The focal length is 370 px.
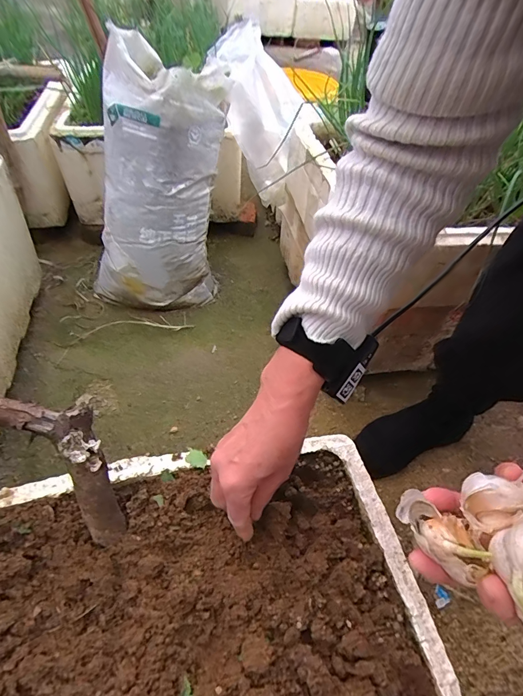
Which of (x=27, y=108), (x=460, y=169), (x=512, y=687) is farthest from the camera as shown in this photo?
(x=27, y=108)

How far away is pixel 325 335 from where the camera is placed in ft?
0.97

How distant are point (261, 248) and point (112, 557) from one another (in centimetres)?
86.9

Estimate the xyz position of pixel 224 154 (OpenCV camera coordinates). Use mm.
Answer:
(-85, -446, 857)

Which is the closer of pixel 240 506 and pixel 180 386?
pixel 240 506

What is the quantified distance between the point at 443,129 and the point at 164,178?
1.780 feet

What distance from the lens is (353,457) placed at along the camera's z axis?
41.9 centimetres

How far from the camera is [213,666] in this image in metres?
0.30

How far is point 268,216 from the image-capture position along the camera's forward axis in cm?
113.5

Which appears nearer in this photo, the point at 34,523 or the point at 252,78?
the point at 34,523

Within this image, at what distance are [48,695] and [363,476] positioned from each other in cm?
31.8

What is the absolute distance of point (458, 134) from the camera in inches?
9.54

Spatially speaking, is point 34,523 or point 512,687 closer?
point 34,523

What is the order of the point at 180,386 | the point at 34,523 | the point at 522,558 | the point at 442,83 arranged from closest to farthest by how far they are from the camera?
the point at 522,558, the point at 442,83, the point at 34,523, the point at 180,386

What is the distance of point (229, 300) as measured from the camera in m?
0.91

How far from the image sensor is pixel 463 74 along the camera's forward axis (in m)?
0.21

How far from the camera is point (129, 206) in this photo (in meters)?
0.69

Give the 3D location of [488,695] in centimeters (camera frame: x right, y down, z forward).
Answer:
(27.8, 42.7, 45.8)

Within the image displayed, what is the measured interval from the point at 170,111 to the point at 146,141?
6.3 centimetres

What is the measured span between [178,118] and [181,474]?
57.5 cm

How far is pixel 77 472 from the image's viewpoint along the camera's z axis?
32.0cm

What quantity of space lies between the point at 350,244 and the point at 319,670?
33.1cm

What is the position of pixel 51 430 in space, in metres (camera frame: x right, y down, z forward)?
(-0.176, 0.069, 0.312)
